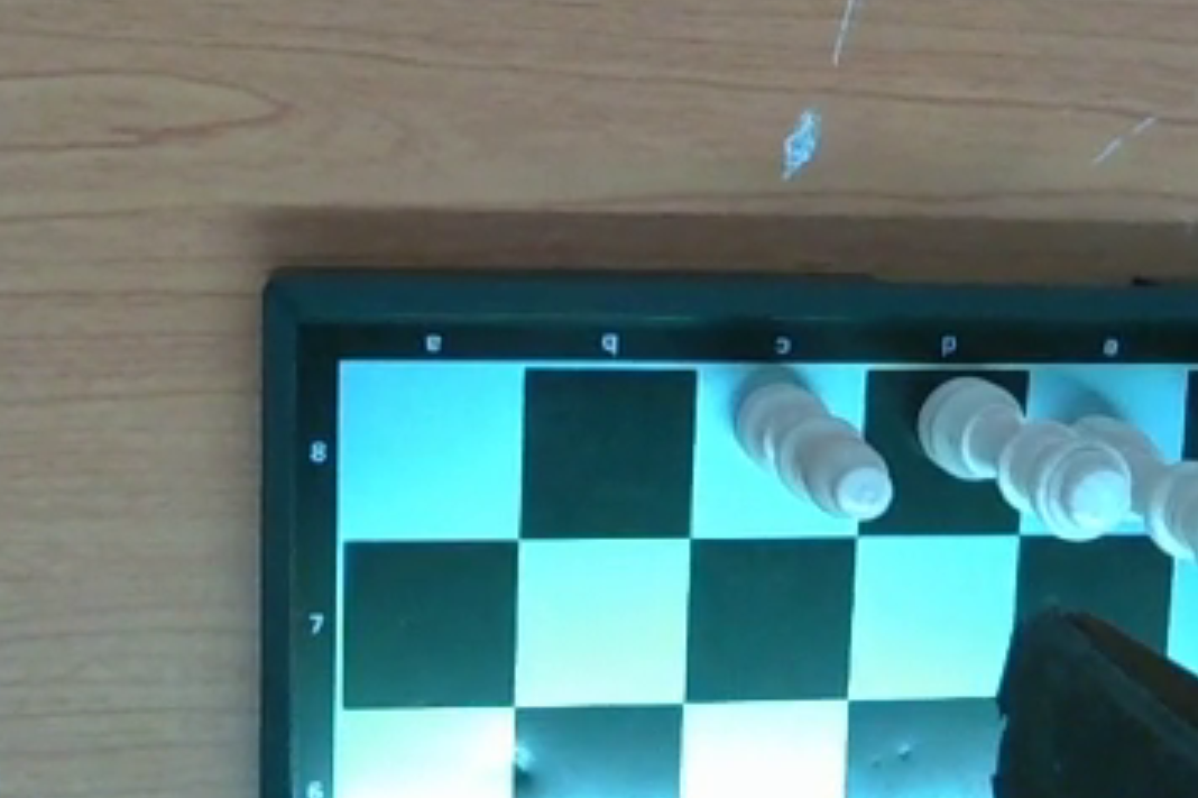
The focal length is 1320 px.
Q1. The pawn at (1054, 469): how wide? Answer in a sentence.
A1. It measures about 1.3 cm.

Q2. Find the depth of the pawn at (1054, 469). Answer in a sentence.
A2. I'd estimate 20.0 cm.

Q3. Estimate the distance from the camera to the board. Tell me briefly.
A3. About 24.3 cm.

